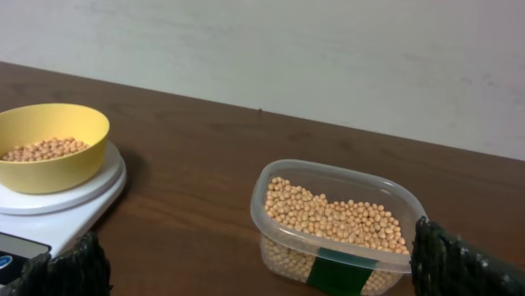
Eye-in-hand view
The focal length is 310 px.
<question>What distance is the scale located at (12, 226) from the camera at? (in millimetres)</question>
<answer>That's 273 millimetres.</answer>
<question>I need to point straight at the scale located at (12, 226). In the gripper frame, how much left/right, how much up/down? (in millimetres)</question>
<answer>It's 214 millimetres left and 104 millimetres down in the gripper's frame.</answer>
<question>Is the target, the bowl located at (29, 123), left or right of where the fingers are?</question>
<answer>The answer is left.</answer>
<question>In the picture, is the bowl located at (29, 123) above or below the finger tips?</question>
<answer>In the picture, the bowl located at (29, 123) is above the finger tips.</answer>
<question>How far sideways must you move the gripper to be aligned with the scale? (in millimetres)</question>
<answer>Maybe 214 millimetres left.</answer>
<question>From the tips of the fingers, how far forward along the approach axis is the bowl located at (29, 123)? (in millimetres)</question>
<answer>245 millimetres ahead.</answer>
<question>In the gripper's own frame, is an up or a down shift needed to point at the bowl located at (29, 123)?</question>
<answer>For pointing at the bowl located at (29, 123), the required vertical shift in the gripper's own frame is down.</answer>
